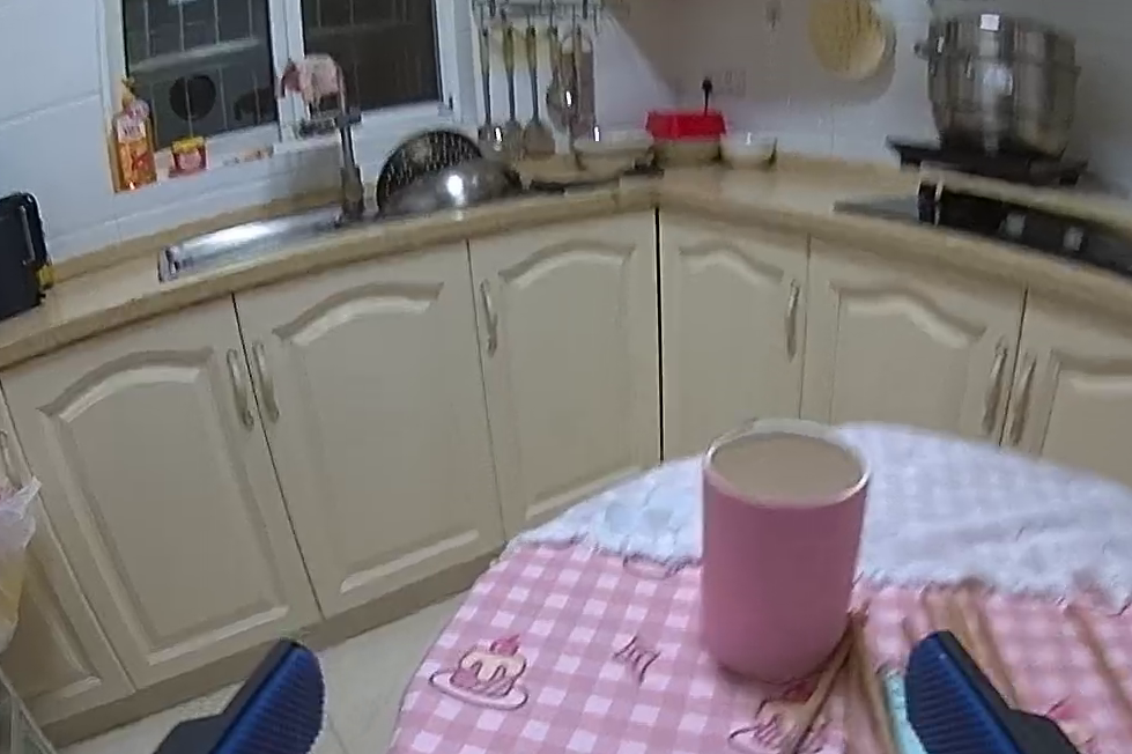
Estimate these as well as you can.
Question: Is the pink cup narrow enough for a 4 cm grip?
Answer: No.

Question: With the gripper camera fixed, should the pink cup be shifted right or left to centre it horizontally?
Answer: Left.

